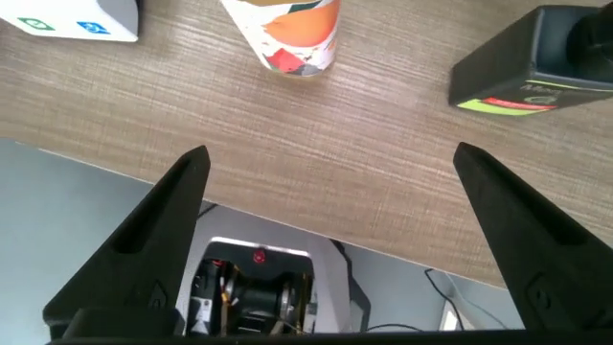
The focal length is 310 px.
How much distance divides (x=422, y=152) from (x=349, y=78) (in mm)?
81

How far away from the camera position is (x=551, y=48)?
0.494 feet

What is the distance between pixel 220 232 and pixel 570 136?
659mm

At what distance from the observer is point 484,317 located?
0.973 metres

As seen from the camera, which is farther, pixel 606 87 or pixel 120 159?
pixel 120 159

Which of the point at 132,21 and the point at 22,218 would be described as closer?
the point at 132,21

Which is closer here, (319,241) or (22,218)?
(319,241)

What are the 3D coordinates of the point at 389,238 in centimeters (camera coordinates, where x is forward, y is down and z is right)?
(24.5, 5.3, 6.6)

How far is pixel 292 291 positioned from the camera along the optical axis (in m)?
0.726

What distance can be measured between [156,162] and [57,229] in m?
1.009

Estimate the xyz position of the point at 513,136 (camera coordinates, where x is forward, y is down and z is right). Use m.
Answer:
(0.237, -0.026, 0.160)

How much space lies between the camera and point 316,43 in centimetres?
18.0

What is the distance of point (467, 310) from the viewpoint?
97.5cm

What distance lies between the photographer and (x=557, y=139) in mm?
234

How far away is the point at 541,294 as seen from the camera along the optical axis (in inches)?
3.01

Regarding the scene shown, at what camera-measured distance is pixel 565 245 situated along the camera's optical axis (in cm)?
7.4

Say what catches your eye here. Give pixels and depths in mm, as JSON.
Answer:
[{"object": "small black bottle", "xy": [536, 62], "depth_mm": 151}]

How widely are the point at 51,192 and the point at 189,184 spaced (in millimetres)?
1177
